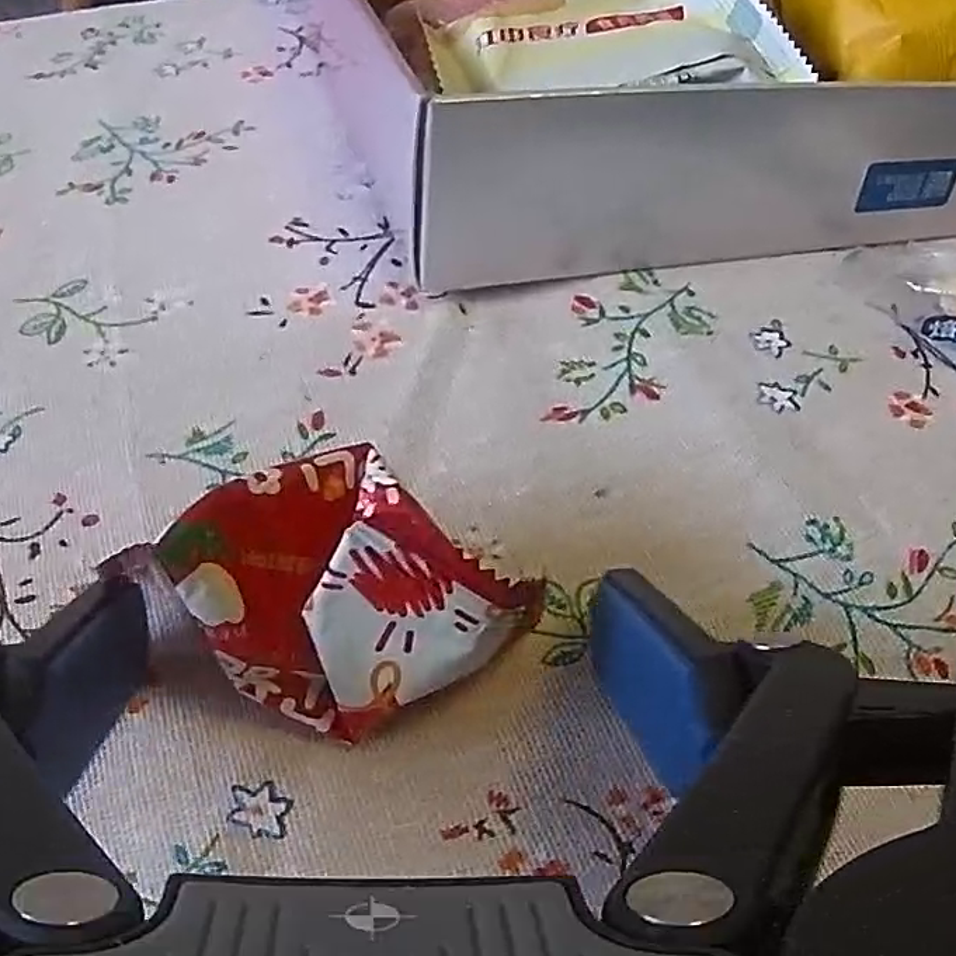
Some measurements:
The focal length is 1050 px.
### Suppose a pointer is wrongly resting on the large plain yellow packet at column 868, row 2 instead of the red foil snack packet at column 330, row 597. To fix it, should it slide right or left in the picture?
Left

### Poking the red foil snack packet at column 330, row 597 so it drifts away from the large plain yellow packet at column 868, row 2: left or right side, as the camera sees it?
Right

